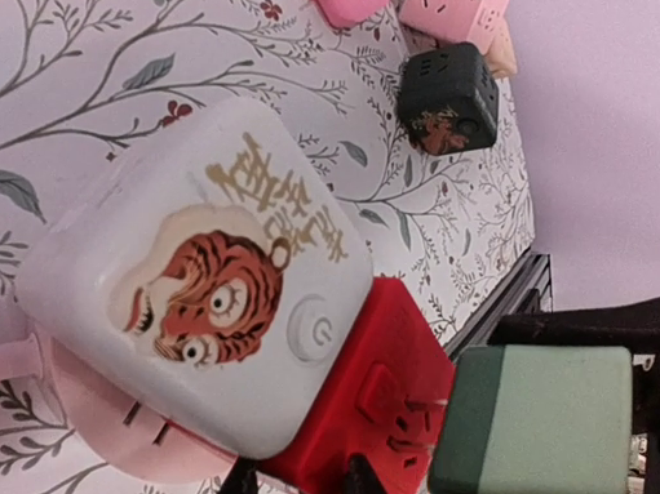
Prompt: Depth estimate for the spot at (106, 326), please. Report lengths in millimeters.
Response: 56 millimeters

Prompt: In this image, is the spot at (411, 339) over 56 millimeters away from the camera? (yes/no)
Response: yes

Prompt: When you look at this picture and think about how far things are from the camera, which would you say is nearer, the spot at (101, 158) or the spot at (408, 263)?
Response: the spot at (101, 158)

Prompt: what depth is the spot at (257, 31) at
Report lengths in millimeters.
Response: 196 millimeters

